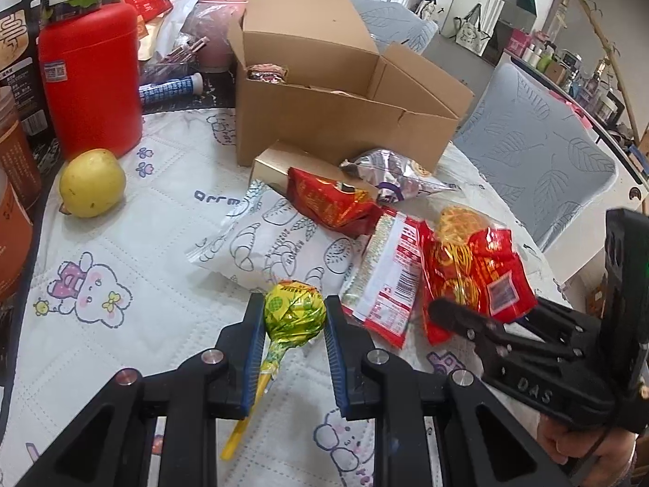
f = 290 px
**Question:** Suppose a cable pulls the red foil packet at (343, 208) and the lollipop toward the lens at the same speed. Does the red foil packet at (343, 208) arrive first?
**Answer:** no

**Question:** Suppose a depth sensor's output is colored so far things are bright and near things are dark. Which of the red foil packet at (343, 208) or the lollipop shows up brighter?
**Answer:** the red foil packet

